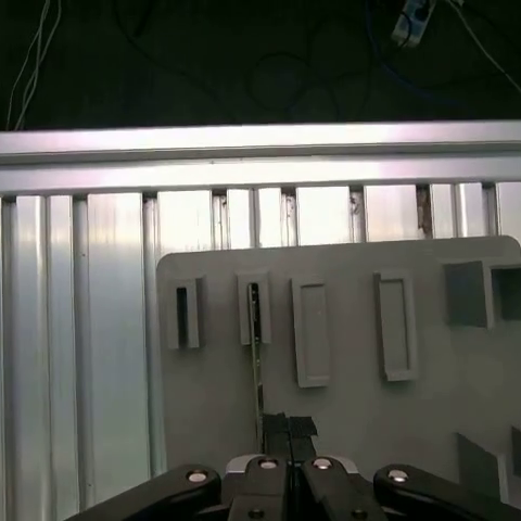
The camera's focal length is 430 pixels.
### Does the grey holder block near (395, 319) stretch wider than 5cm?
nope

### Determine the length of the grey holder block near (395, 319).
5.8cm

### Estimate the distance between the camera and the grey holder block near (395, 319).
23.1cm

